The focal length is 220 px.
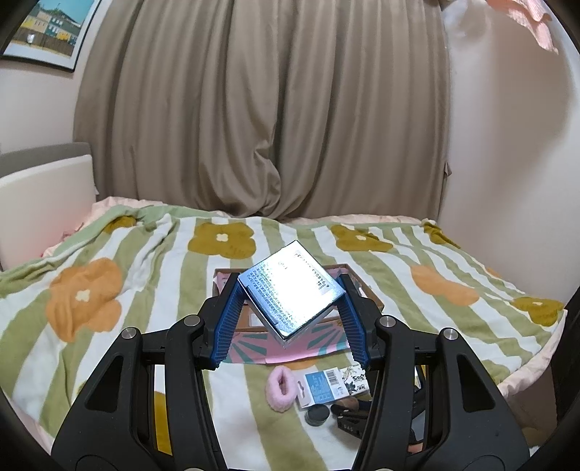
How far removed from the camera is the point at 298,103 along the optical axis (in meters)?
0.93

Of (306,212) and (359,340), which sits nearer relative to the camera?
(359,340)

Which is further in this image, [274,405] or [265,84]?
[265,84]

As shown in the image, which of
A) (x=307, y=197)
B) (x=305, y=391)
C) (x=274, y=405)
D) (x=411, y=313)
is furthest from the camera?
(x=307, y=197)

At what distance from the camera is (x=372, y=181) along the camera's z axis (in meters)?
1.21

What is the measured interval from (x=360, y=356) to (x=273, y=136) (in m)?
1.00

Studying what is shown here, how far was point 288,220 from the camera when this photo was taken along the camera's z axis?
1136 millimetres

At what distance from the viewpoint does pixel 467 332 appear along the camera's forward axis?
40.2 cm

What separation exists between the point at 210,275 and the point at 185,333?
1.790 ft

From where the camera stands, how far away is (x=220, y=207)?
1.06m

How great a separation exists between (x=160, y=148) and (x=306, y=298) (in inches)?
43.65

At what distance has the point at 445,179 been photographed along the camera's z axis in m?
1.18

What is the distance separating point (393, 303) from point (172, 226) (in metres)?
0.82

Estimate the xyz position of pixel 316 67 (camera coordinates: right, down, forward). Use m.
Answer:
(0.125, -0.730, 0.873)

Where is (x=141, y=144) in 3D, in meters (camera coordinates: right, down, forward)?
(-0.740, -0.383, 0.889)

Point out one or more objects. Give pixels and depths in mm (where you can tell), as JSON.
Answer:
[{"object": "carton", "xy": [309, 344], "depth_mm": 366}, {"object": "tissue pack", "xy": [353, 376], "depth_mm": 320}, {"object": "curtain", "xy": [272, 108], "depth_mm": 898}, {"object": "blue-and-white box", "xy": [320, 386], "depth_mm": 300}, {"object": "black-lidded jar", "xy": [318, 415]}, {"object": "scrunchie", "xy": [280, 387], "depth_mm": 285}]

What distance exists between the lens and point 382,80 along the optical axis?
39.22 inches

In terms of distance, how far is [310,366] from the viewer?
1.187ft
